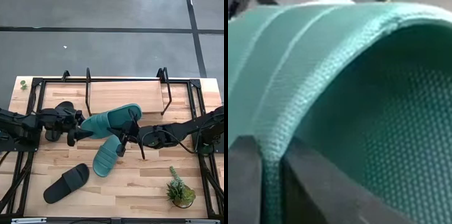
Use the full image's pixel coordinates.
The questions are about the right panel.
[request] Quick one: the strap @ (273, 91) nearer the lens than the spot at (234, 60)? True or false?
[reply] true
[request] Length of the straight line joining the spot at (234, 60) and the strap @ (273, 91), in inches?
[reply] 1.4 in
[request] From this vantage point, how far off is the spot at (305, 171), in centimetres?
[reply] 8.7 cm
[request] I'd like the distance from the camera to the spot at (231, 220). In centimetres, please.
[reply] 6.7 cm
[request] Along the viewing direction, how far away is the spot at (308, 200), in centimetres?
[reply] 7.7 cm
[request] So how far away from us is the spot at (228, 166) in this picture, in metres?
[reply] 0.087 m
